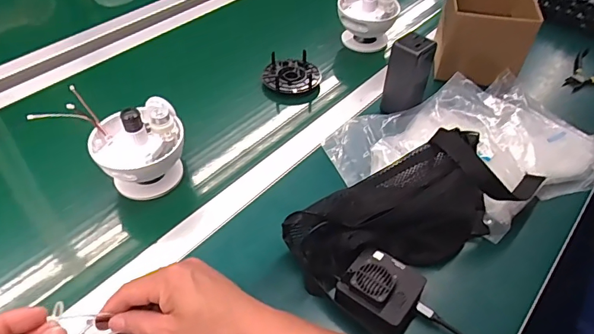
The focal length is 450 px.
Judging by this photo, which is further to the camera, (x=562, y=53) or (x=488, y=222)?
(x=562, y=53)

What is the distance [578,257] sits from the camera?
31.26 inches

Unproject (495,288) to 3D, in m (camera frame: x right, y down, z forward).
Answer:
(0.237, 0.145, 0.539)

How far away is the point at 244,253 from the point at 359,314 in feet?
0.528

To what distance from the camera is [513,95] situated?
0.698 meters

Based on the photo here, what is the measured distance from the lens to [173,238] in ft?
1.877

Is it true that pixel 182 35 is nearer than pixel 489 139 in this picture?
No

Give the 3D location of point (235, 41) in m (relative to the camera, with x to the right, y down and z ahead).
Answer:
(-0.126, -0.257, 0.918)

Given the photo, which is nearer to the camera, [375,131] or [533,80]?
[375,131]

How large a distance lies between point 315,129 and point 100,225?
34.9 cm

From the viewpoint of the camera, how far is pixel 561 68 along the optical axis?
0.765 metres

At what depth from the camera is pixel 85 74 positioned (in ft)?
2.768

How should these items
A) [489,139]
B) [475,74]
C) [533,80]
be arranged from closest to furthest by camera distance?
[489,139] < [475,74] < [533,80]

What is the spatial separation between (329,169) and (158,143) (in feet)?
0.766

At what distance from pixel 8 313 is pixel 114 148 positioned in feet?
0.914

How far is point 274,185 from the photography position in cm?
62.3

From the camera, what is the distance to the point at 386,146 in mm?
616

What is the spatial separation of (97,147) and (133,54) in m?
0.375

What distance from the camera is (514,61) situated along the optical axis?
0.682 m

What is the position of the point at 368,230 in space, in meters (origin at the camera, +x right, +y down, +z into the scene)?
(0.080, 0.072, 0.508)

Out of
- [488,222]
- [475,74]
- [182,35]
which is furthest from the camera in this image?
[182,35]

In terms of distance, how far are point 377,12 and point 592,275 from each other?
0.606 metres

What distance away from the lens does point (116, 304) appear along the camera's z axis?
1.218ft
